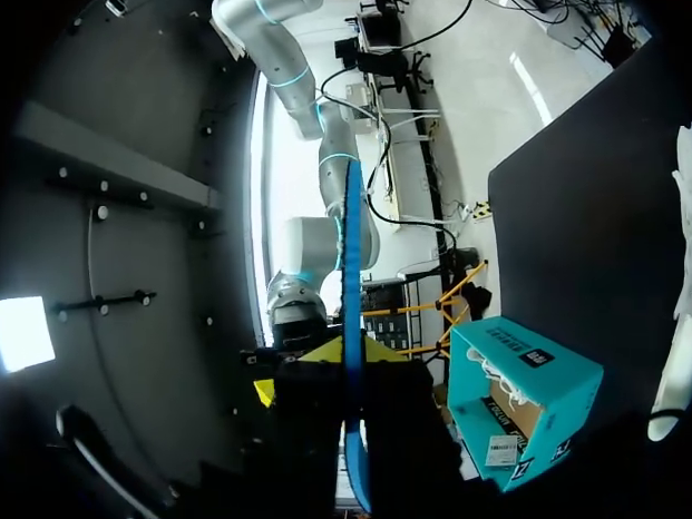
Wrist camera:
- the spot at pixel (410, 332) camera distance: 2.56 metres
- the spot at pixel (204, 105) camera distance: 2.62 metres
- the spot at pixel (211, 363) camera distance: 2.73 metres
